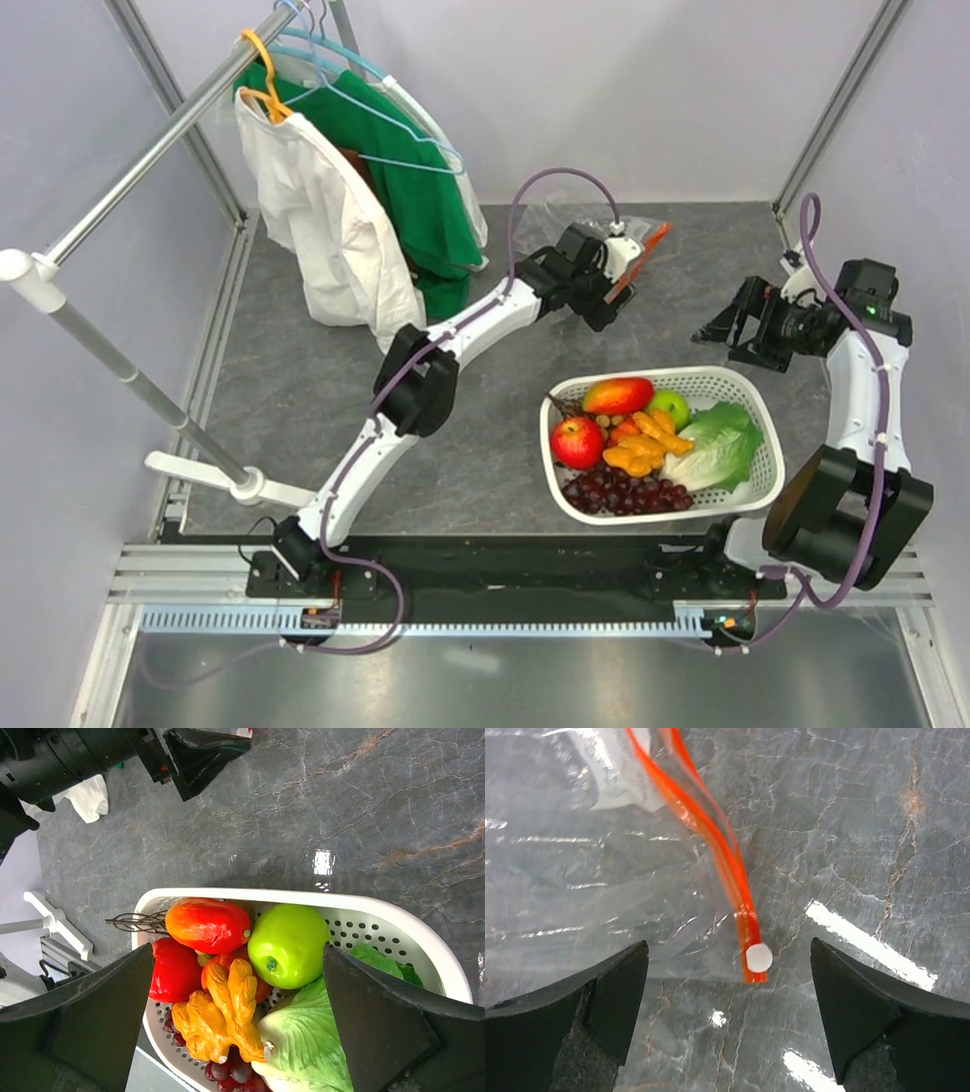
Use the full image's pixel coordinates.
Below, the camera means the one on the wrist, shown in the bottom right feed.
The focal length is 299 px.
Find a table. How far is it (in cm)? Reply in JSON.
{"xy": [879, 819], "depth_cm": 17.9}
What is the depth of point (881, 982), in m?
0.095
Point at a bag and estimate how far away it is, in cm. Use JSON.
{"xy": [583, 887], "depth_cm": 18.9}
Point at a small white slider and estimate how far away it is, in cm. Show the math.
Location: (758, 955)
Endpoints: (759, 943), (759, 972)
Size in the image = 972 - 943 = 29 px
True size ≈ 1.6 cm
Distance = focal length × true size / size in the image = 299 × 1.6 / 29 = 16.5 cm
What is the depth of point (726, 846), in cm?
17.7
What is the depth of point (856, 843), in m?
0.180
